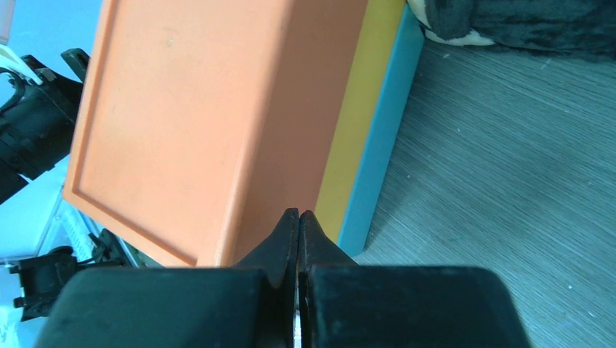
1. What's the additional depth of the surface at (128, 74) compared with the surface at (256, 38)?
The surface at (128, 74) is farther by 5.1cm.
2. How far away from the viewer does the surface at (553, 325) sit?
About 24.6cm.
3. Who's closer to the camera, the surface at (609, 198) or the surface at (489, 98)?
The nearer one is the surface at (609, 198).
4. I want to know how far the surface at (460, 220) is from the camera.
28.8cm.
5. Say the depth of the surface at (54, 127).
Looks like 27.0cm.
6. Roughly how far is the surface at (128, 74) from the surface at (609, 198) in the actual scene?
~35.2cm
